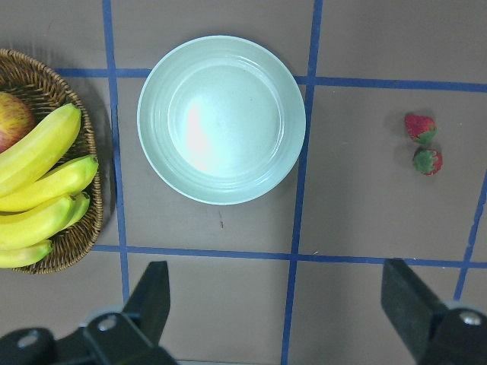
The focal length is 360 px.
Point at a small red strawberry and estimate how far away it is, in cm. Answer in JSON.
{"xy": [421, 125], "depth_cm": 41.0}
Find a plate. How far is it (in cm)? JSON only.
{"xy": [222, 119], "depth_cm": 43.3}
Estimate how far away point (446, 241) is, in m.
0.48
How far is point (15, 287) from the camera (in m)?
0.52
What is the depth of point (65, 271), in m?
0.51
